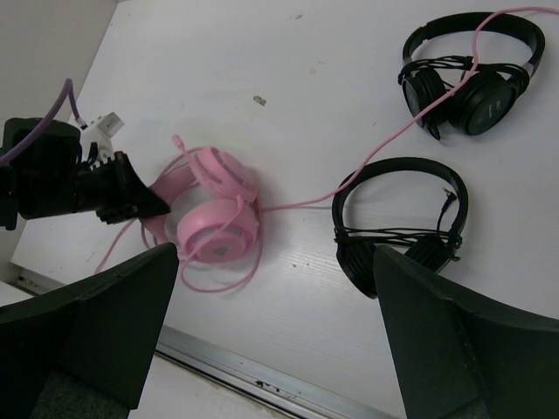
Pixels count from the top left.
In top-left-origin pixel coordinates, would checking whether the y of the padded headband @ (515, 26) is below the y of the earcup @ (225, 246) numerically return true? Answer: Yes.
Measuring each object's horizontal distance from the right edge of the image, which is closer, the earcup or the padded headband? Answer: The padded headband.
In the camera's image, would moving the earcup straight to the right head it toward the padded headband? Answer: Yes.
